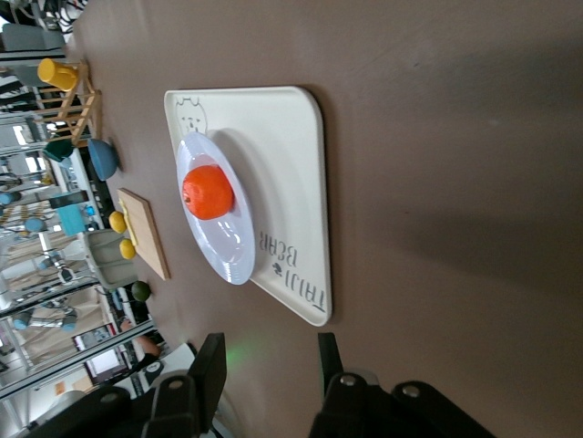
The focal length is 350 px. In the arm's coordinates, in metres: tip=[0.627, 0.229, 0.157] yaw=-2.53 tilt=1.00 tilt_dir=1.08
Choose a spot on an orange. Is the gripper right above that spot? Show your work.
Orange: pixel (207, 192)
Where the gripper would land: (458, 241)
Gap right in the image ~ -0.308 m
Gap up in the image ~ -0.058 m (measured in the arm's xy plane; from this camera angle, the point appears above the landing spot)
Image right, in the arm's axes = (cos(yaw), sin(yaw)) = (cos(-2.53), sin(-2.53)) = (-0.819, -0.574)
Image up, in the arm's axes = (-sin(yaw), cos(yaw)) = (0.574, -0.819)
Move = gap right * image right + gap up * image up = -0.308 * (-0.819, -0.574) + (-0.058) * (0.574, -0.819) = (0.219, 0.224) m
Target = tip + move = (0.627, 0.229) + (0.219, 0.224) = (0.846, 0.453) m
Distance to move = sqrt(0.219**2 + 0.224**2) = 0.313 m
Lined up (within 0.02 m)? 0.313 >= 0.02, so no
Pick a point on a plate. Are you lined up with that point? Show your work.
Plate: pixel (225, 237)
Where the gripper would land: (458, 241)
Gap right in the image ~ -0.337 m
Gap up in the image ~ -0.152 m
Image right, in the arm's axes = (cos(yaw), sin(yaw)) = (cos(-2.53), sin(-2.53)) = (-0.819, -0.574)
Image up, in the arm's axes = (-sin(yaw), cos(yaw)) = (0.574, -0.819)
Move = gap right * image right + gap up * image up = -0.337 * (-0.819, -0.574) + (-0.152) * (0.574, -0.819) = (0.189, 0.318) m
Target = tip + move = (0.627, 0.229) + (0.189, 0.318) = (0.816, 0.547) m
Distance to move = sqrt(0.189**2 + 0.318**2) = 0.370 m
Lined up (within 0.02 m)? 0.370 >= 0.02, so no
